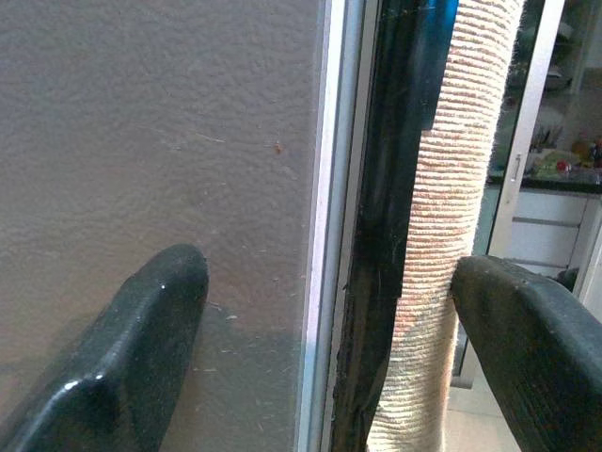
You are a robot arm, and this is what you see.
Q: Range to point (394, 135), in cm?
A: Somewhere near 8.2 centimeters.
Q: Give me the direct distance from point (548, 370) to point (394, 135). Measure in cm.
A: Estimated: 5.1 centimeters.
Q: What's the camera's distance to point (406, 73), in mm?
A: The depth is 78 millimeters.
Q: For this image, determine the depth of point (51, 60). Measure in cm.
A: 9.3 centimeters.
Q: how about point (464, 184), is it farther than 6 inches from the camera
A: No
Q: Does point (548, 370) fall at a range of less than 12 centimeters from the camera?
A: Yes
